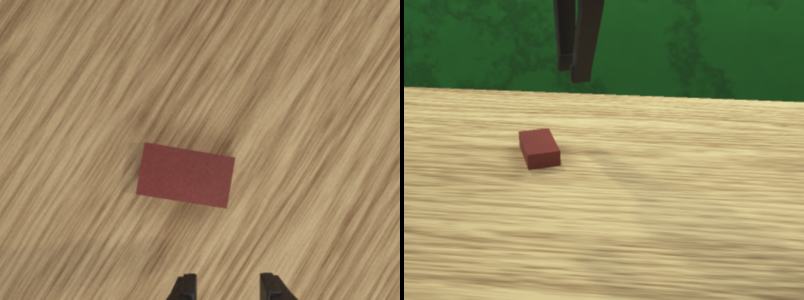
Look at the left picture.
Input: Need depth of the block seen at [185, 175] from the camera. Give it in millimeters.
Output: Maybe 224 mm.
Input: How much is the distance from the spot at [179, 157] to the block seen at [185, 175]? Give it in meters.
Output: Roughly 0.014 m in a straight line.
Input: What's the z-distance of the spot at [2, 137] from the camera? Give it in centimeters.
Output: Estimated at 24.2 cm.
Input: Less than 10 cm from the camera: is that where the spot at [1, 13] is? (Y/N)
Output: N
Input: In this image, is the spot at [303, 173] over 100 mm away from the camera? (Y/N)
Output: Y
